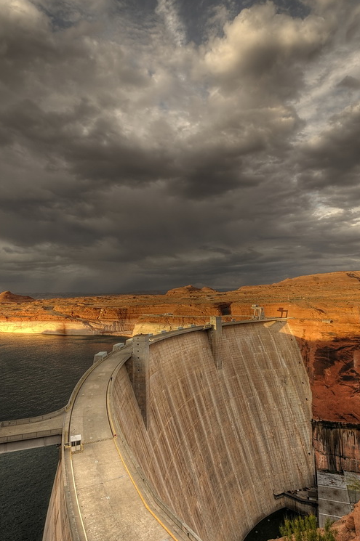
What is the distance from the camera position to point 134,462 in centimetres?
1382

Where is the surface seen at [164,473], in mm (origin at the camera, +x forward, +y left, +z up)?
(18711, 989, -12931)

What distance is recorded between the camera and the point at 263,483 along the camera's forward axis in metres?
30.4

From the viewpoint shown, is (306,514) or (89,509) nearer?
(89,509)

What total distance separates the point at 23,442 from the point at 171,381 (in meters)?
11.6

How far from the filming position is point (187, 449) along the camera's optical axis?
2341 centimetres

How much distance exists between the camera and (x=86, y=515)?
10.3m

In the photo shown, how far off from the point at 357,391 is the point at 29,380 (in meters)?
48.8

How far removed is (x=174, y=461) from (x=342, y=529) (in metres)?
11.9

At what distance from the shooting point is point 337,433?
114 ft

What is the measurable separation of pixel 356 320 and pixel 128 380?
105 ft

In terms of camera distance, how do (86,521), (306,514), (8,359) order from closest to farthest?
(86,521), (306,514), (8,359)

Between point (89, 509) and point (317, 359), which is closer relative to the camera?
point (89, 509)

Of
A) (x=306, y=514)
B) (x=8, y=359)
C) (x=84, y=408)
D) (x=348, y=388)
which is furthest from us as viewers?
(x=8, y=359)

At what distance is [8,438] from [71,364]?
48.1 metres

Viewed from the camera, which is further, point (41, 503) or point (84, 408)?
point (41, 503)

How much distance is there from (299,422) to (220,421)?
13263 millimetres

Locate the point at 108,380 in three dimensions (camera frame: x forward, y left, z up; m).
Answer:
(22.55, 5.23, -8.36)

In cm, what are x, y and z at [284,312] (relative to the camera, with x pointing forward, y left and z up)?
(5029, -1730, -741)

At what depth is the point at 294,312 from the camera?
45.5 m

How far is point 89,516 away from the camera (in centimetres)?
1026

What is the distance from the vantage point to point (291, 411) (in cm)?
3659

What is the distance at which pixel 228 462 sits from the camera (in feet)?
91.4
